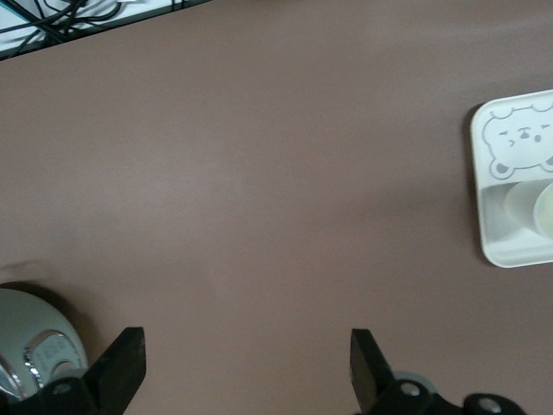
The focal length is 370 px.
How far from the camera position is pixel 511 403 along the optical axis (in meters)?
0.099

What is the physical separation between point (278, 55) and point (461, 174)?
0.291 m

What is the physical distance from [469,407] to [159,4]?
567mm

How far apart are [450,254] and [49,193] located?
22.95 inches

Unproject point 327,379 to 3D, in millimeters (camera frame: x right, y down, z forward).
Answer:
(76, 255, 542)

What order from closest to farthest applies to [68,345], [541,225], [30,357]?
[541,225] → [30,357] → [68,345]

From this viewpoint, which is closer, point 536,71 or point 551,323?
point 536,71

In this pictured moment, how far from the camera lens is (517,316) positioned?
51.0 centimetres

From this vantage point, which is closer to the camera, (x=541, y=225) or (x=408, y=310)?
(x=541, y=225)

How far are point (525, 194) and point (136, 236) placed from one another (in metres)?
0.516

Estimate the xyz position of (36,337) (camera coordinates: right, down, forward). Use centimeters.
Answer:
(-31.7, 17.2, 47.4)

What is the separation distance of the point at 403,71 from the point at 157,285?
45.5 cm

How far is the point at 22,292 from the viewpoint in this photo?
0.527 metres

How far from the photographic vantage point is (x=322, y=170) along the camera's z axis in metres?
0.505

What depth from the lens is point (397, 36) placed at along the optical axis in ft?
1.567

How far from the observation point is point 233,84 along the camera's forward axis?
0.499 meters

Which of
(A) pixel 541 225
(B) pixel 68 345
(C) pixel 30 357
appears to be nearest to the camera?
(A) pixel 541 225

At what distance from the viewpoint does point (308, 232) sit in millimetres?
517

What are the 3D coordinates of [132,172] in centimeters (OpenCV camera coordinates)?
(-20.7, -5.0, 52.4)

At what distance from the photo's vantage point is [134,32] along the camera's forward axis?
500mm

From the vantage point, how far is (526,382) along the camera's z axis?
0.521 m

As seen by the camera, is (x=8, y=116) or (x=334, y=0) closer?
(x=334, y=0)

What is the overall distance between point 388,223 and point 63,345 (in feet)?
1.568
